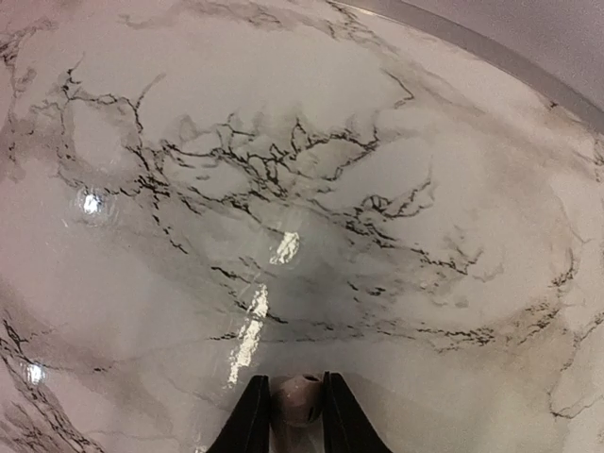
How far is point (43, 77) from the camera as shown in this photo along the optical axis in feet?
0.400

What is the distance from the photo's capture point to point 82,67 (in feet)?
0.400

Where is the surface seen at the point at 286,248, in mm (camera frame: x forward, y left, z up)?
(106, 3, -8)

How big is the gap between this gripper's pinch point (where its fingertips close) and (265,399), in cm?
1.2

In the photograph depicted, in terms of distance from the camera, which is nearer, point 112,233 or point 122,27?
point 112,233

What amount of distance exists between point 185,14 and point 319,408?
172mm

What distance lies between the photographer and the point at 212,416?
9.4cm

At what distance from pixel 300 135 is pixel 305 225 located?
0.033m

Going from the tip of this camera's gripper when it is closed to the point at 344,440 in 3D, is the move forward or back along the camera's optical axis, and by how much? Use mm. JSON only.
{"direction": "back", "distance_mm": 33}

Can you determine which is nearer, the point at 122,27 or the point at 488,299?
the point at 488,299

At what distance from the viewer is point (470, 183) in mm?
111

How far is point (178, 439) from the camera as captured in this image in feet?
0.303

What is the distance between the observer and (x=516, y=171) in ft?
0.368

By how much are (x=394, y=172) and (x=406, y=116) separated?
0.025 metres

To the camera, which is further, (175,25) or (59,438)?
(175,25)

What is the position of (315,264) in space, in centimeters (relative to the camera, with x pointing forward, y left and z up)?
(10.5, -0.7, -1.3)

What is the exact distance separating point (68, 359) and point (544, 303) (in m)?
0.188

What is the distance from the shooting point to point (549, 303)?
0.333 ft

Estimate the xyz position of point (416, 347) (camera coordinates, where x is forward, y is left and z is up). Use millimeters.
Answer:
(99, -41, -42)

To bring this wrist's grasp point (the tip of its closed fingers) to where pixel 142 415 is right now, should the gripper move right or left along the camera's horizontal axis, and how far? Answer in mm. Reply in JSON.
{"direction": "left", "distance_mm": 55}

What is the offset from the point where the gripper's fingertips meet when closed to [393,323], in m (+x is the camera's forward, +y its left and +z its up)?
(0.007, -0.032, 0.019)

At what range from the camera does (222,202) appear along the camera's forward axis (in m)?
0.109

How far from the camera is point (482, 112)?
4.62 inches

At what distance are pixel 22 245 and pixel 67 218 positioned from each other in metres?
0.029

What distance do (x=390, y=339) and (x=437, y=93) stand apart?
0.320ft
